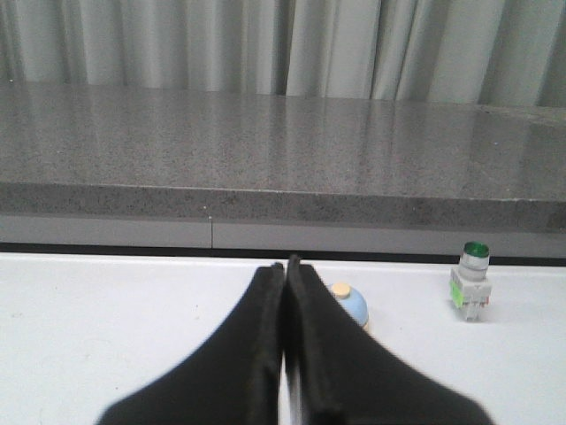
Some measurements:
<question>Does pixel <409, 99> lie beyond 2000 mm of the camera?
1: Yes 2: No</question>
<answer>2</answer>
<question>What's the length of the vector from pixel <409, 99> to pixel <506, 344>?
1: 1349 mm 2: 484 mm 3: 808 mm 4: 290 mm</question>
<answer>3</answer>
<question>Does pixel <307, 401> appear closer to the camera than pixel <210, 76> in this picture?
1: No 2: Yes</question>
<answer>2</answer>
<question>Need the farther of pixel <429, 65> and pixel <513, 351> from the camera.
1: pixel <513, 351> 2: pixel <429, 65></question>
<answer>2</answer>
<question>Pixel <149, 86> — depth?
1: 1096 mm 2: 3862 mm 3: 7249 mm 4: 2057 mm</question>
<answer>1</answer>
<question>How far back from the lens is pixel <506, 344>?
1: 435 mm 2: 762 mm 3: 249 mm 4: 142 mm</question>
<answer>1</answer>
